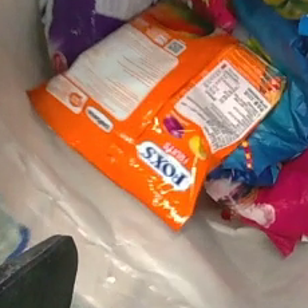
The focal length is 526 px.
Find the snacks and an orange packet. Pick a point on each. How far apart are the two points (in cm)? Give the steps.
Snacks: pixel (177, 103), depth ≈ 35.8 cm
Orange packet: pixel (150, 110), depth ≈ 35.3 cm
Gap in the image plane ≈ 1.8 cm
Depth gap = 35.8 − 35.3 = 0.5 cm
Total distance = √(gap in the image plane² + depth gap²) = √(1.8² + 0.5²) = 1.9 cm
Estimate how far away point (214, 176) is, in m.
0.393
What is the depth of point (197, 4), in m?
0.404
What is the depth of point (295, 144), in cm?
40.1
